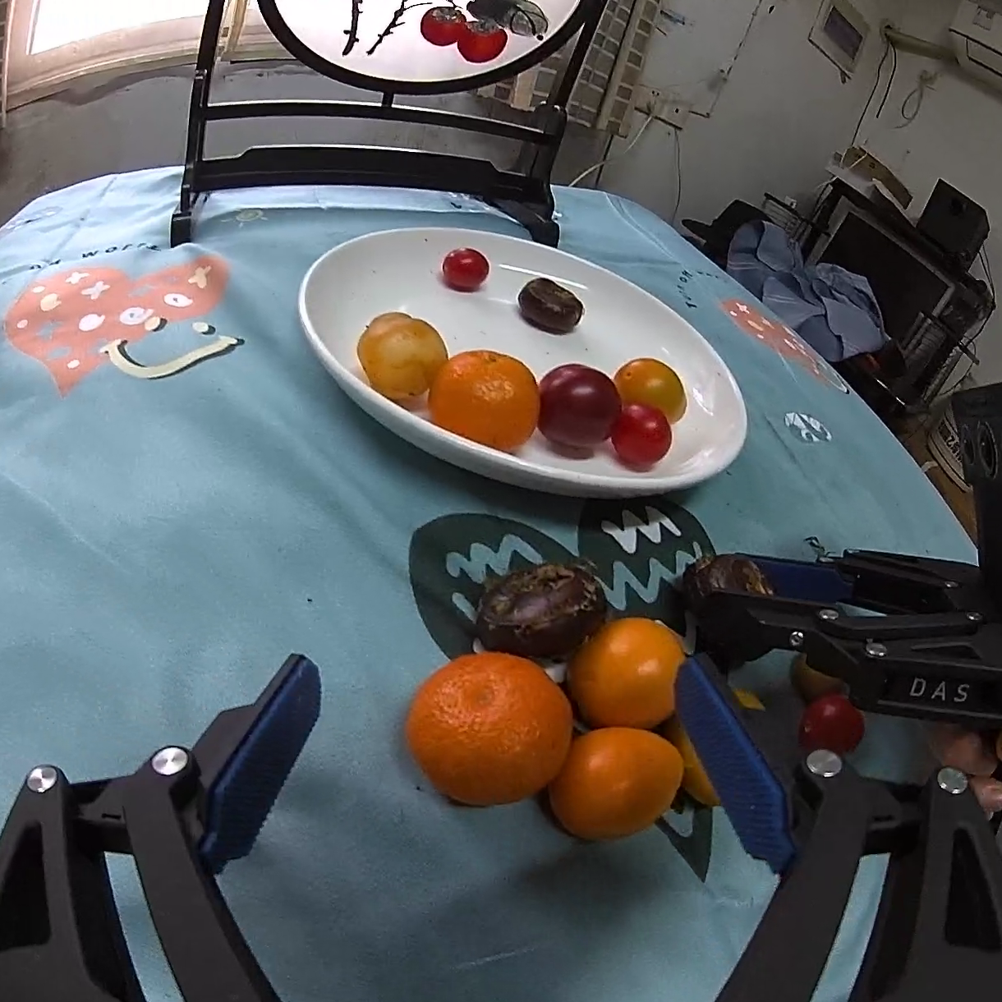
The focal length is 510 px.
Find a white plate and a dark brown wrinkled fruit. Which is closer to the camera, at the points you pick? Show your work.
White plate: pixel (370, 276), depth ≈ 27.9 cm
Dark brown wrinkled fruit: pixel (544, 609), depth ≈ 14.9 cm
Compare the depths: 14.9 < 27.9
Answer: dark brown wrinkled fruit
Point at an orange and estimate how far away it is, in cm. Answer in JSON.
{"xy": [489, 728], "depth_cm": 11.8}
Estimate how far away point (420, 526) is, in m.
0.19
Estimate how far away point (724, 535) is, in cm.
23.8
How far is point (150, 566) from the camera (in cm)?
14.5
